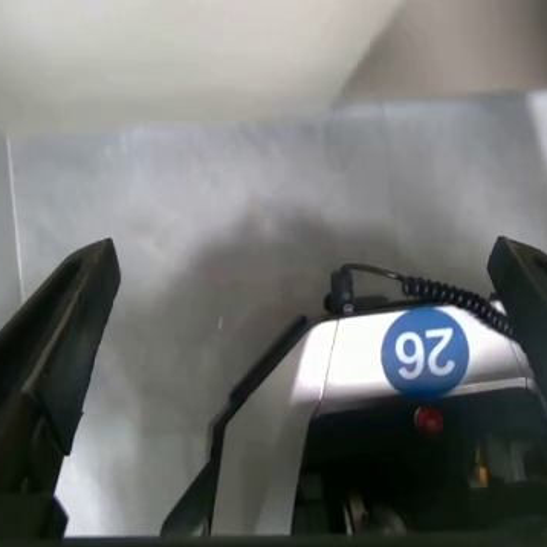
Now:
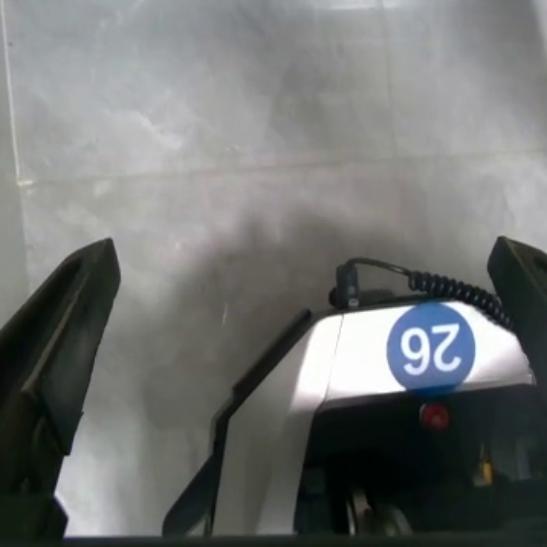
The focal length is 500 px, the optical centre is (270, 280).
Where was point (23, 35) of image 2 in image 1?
[12, 185]
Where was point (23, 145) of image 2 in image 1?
[12, 295]
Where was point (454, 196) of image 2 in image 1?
hidden
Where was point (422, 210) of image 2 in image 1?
hidden
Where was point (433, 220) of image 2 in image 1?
hidden
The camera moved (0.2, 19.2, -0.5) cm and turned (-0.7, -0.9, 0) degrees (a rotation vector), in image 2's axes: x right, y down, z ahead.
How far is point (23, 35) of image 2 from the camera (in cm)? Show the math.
In image 1: (12, 185)
Lens distortion: small
With the camera's turn undone = (12, 185) rotated by (0.7, 0.9, 0) degrees = (21, 179)
Parallax in y = 179 - 35 = 144 px
Pixels from centre = 179 - 280 = -101 px
Depth = (focal length * move down - pixels from centre * move ahead) / parallax = (500 * 19.2 - (-101) * (-0.5)) / 144 = (9600 - 50.5) / 144 = 9549.5 / 144 = 66.3 cm
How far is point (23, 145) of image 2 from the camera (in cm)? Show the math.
In image 1: (12, 295)
Lens distortion: small
With the camera's turn undone = (12, 295) rotated by (0.7, 0.9, 0) degrees = (22, 289)
Parallax in y = 289 - 145 = 144 px
Pixels from centre = 289 - 280 = 9 px
Depth = (focal length * move down - pixels from centre * move ahead) / parallax = (500 * 19.2 - 9 * (-0.5)) / 144 = (9600 - (-4.5)) / 144 = 9604.5 / 144 = 66.7 cm
